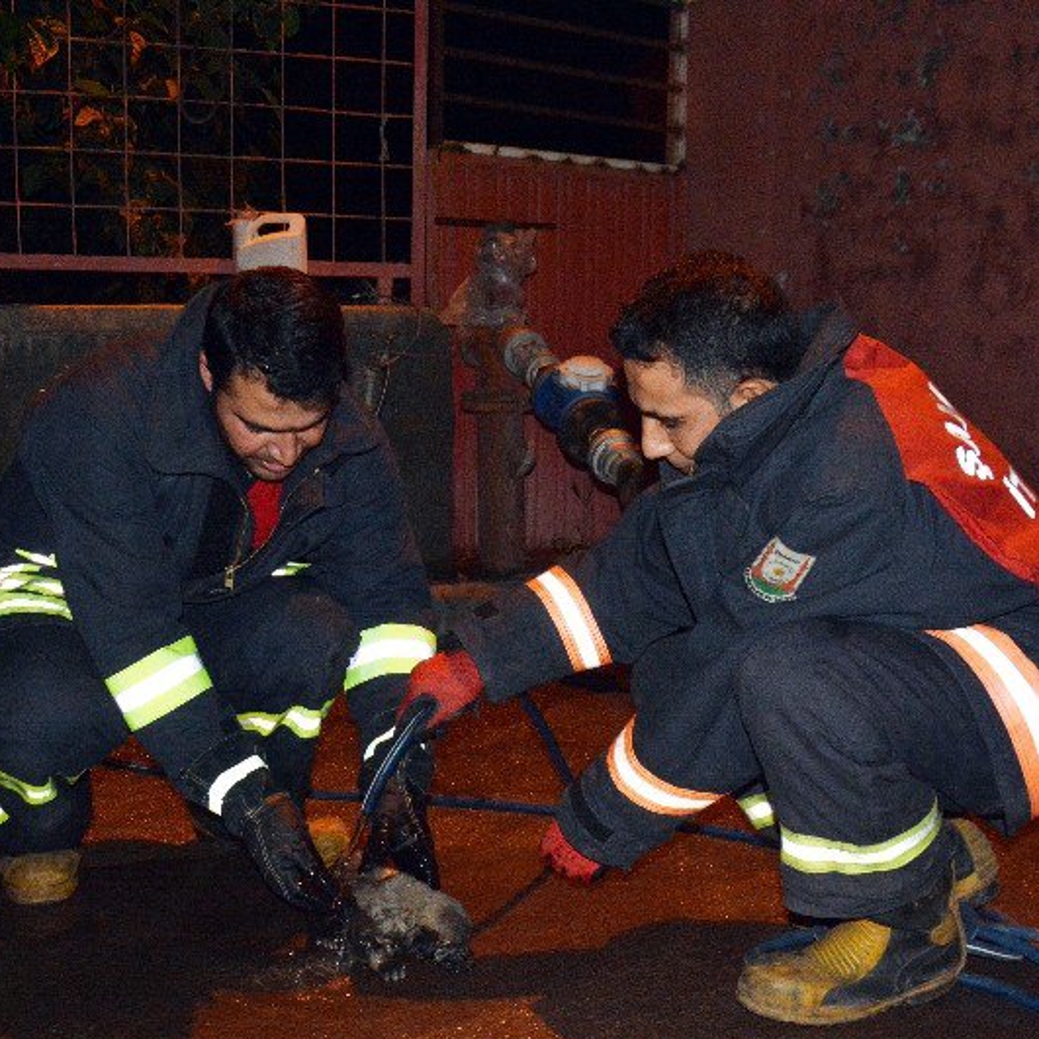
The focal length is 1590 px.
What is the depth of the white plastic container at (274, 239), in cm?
548.8
